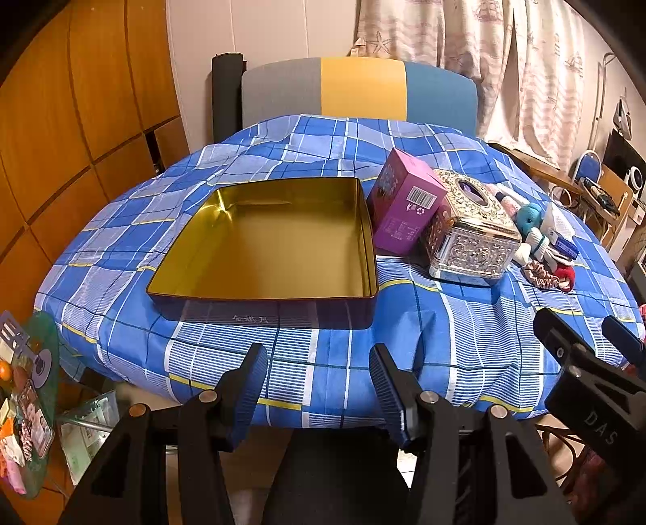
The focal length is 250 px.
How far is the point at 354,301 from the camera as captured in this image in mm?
230

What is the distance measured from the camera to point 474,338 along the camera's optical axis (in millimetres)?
240

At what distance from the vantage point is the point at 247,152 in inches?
26.57

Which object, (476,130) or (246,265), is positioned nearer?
(246,265)

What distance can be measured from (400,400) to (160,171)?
1.483m

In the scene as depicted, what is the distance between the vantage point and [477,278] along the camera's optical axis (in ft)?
0.945

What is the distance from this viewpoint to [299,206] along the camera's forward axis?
1.464 ft

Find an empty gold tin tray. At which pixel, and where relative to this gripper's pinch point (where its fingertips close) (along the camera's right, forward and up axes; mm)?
(271,242), offset (-72, 249, 95)

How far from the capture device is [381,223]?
30.1 centimetres

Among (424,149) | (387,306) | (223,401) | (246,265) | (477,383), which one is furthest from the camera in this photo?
(424,149)

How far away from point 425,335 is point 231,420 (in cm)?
22.4

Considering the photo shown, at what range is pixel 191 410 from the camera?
6.5 centimetres

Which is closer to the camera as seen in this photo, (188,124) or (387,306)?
(387,306)

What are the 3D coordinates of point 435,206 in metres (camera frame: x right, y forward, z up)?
(0.144, 0.271, 0.092)

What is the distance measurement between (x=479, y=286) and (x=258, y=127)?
91.7 cm

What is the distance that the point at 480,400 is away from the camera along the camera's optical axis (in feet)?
0.712

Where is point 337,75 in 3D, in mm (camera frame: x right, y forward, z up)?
(88, 805, 899)

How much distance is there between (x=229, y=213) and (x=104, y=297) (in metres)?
0.294
